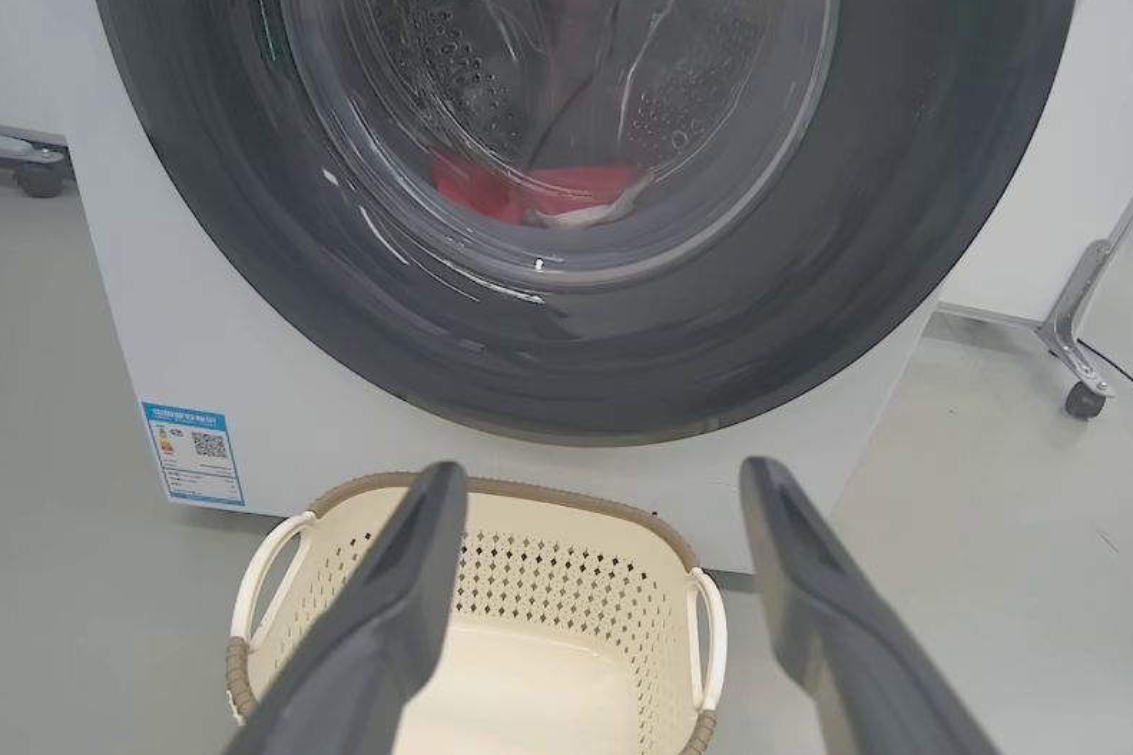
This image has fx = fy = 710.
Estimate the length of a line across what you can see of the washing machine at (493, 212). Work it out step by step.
Physical size: about 49.1 cm
Opposite edges: (86, 212), (989, 212)
Size in the image = 989 - 86 = 903 px
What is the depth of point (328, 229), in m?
0.39
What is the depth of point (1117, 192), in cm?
95.9
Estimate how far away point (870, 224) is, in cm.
36.5
